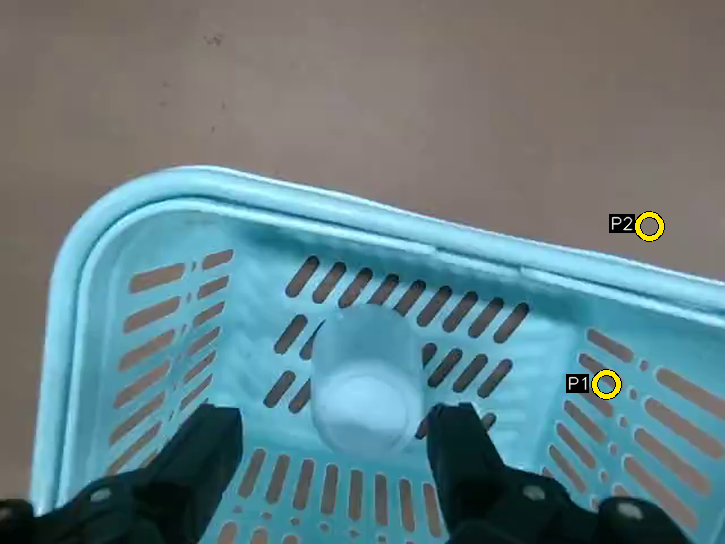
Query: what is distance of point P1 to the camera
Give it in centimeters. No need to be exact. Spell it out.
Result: twenty-six centimetres
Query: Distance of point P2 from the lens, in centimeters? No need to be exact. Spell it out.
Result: twenty-nine centimetres
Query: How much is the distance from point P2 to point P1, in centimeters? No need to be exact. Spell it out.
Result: eleven centimetres
